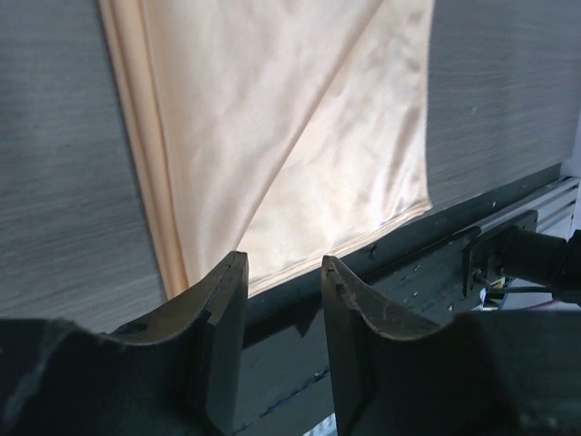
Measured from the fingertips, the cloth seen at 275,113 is 107 mm away.
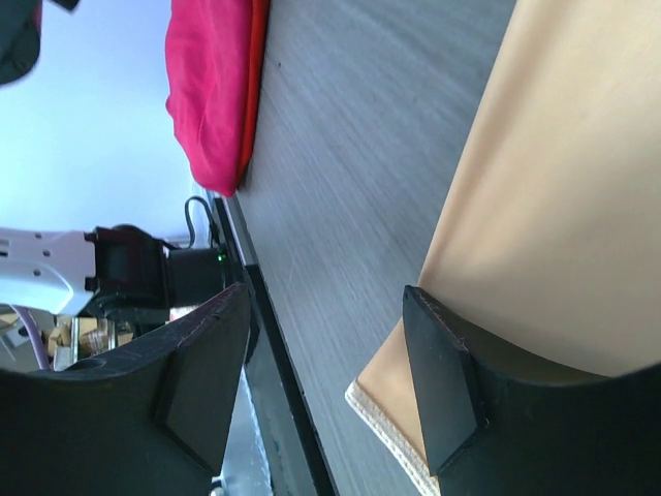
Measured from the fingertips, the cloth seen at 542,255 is 75 mm away.
